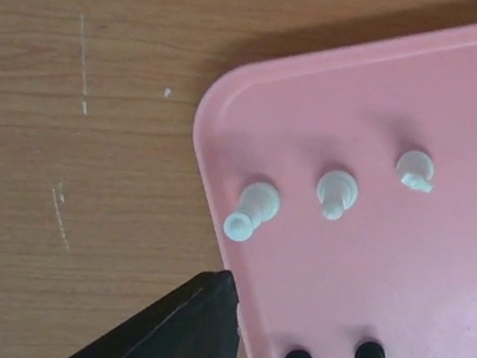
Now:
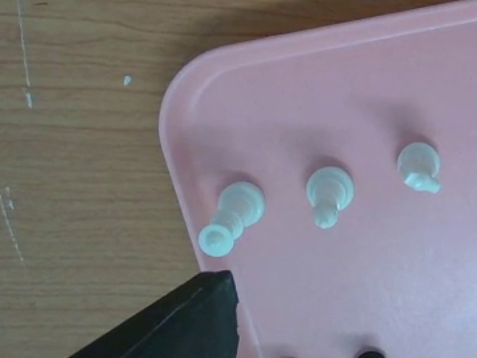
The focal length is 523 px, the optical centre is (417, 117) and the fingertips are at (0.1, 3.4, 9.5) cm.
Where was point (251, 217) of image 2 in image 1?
[269, 211]
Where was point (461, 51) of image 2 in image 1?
[453, 71]
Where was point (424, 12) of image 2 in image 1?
[421, 37]
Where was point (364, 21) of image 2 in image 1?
[370, 45]
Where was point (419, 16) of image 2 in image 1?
[417, 41]
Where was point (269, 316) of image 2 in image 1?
[279, 305]
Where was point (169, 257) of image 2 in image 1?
[195, 249]
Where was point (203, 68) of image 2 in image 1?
[232, 82]
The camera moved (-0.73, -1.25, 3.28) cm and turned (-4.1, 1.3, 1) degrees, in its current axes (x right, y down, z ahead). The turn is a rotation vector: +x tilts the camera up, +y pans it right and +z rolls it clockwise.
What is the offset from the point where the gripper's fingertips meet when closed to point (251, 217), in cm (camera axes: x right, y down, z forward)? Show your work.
Match in image 1: (269, 211)
Lens distortion: small
Corrected for the turn = (269, 211) rotated by (4.1, -1.3, -1) degrees = (259, 176)
Disparity in y = 176 − 217 = -41 px
Pixels from centre = 176 − 117 = 59 px
Depth = (focal length × move down − pixels from centre × move ahead) / disparity = (523 × (-1.25) − 59 × 3.28) / (-41) = (-653.75 − 193.52) / (-41) = -847.27 / (-41) = 20.7 cm
Right of the camera = (x − centre x) × depth / focal length = (251 − 417) × 20.7 / 523 = -6.6 cm
Down from the camera = (y − centre y) × depth / focal length = (217 − 117) × 20.7 / 523 = 4.0 cm
From the fingertips = (right, down, depth) − fingertips = (-6.6, 4.0, 20.7) − (0.1, 3.4, 9.5) = (-6.7, 0.6, 11.2) cm
Between the fingers? no
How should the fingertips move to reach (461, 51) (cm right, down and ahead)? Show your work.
Match in image 1: (453, 71)
Lens distortion: small
Corrected for the turn = (453, 71) rotated by (4.1, -1.3, -1) degrees = (440, 33)
Disparity in x = 440 − 461 = -21 px
Pixels from centre = 440 − 417 = 23 px
Depth = (focal length × move right − pixels from centre × move ahead) / disparity = (523 × (-0.73) − 23 × 3.28) / (-21) = (-381.79 − 75.44) / (-21) = -457.23 / (-21) = 21.8 cm
Right of the camera = (x − centre x) × depth / focal length = (461 − 417) × 21.8 / 523 = 1.8 cm
Down from the camera = (y − centre y) × depth / focal length = (51 − 117) × 21.8 / 523 = -2.8 cm
From the fingertips = (right, down, depth) − fingertips = (1.8, -2.8, 21.8) − (0.1, 3.4, 9.5) = (1.7, -6.2, 12.3) cm
Between the fingers? no
